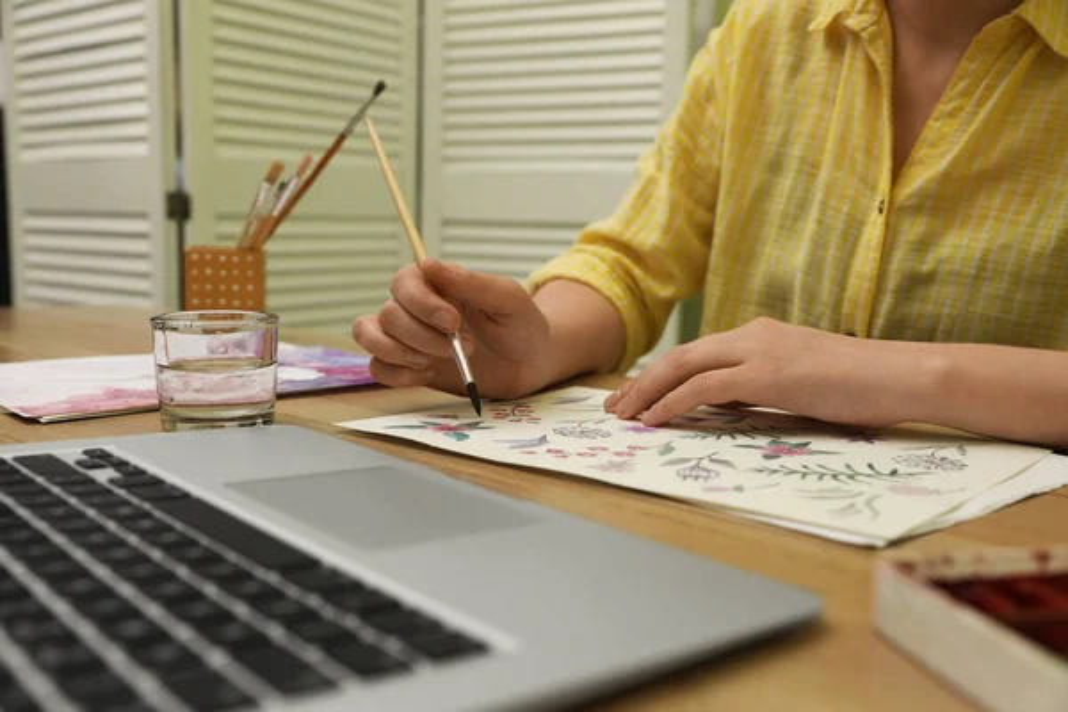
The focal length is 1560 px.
viewer distance to the laptop key at (234, 533): 65.1 cm.
viewer distance to the brush holder cup at (225, 278): 132.6 cm.
viewer distance to the paintbrush at (420, 257): 95.9 cm.
viewer distance to the sheet of paper with painting at (737, 458): 82.6 cm.
viewer distance to the drinking glass at (216, 369): 88.4 cm.
viewer distance to the spot at (707, 239): 130.5 cm.
camera range to the spot at (997, 191): 110.3 cm.
the sheet of paper with painting at (737, 458) ↔ the brush holder cup at (225, 278) distance: 63.3 cm.
